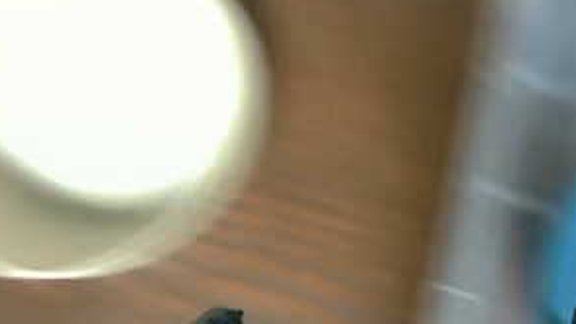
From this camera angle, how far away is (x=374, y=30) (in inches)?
15.23

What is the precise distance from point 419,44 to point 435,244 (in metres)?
0.12

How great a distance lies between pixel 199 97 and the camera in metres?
0.38

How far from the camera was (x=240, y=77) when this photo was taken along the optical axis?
38.2 centimetres

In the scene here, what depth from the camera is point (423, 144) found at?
0.37 meters

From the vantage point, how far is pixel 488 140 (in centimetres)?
37.1

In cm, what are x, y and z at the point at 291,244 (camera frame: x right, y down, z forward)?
(0.4, 4.6, 36.5)

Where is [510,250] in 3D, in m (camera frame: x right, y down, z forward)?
(0.128, 0.051, 0.358)

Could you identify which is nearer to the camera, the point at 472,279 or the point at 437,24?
the point at 472,279

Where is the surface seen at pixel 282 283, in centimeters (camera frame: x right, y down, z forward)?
(-0.2, 6.6, 36.2)

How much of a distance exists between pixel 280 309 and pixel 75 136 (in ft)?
0.49

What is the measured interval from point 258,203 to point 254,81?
0.236 ft

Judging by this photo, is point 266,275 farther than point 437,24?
No

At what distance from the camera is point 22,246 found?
32.3 cm

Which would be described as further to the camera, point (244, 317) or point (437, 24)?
point (437, 24)

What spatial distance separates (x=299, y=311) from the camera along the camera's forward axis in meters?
0.36

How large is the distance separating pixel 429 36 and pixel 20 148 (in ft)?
0.79

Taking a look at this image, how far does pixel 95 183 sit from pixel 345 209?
13.9cm

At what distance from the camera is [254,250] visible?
0.37 meters

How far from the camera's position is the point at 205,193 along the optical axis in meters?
0.37

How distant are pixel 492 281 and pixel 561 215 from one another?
0.06 m
